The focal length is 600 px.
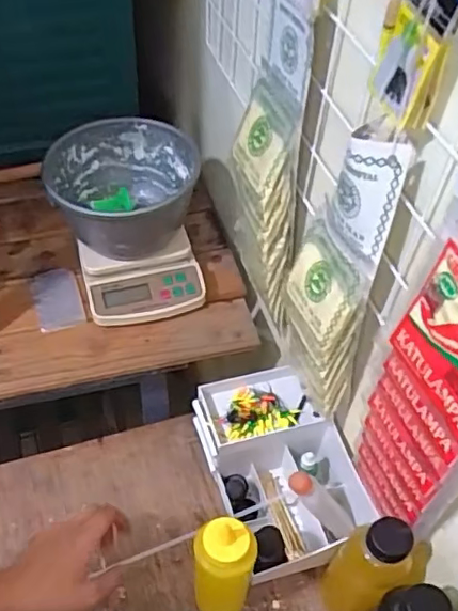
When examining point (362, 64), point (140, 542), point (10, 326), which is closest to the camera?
point (362, 64)

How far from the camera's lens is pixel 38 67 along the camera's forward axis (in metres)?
1.003

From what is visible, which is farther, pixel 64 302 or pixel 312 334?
pixel 64 302

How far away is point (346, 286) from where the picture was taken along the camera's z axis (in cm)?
54.1

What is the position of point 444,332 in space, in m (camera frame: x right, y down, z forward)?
(0.143, 0.021, 0.416)

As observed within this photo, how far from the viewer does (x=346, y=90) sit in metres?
0.585

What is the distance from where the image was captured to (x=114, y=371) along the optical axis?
78.0 centimetres

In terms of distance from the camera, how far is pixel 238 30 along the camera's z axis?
77.3 centimetres

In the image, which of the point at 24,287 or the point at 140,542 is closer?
the point at 140,542

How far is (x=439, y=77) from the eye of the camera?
1.416 feet

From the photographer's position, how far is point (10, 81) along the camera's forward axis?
3.349 ft

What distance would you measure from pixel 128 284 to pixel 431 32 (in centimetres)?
50.6

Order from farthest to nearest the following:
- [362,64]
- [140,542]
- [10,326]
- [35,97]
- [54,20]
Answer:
[35,97], [54,20], [10,326], [140,542], [362,64]

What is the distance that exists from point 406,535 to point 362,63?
0.410 metres

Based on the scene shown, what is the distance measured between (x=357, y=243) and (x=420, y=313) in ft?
0.337

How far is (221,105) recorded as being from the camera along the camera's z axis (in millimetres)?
1137

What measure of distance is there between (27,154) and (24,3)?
0.221 metres

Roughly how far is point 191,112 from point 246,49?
42.1 cm

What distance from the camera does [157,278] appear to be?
2.737ft

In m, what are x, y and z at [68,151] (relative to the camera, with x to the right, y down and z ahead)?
(-0.219, -0.202, 0.859)

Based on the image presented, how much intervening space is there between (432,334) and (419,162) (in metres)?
0.137

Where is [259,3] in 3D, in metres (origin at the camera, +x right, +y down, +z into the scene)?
(0.029, -0.300, 0.693)

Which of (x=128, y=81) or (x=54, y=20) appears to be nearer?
(x=54, y=20)
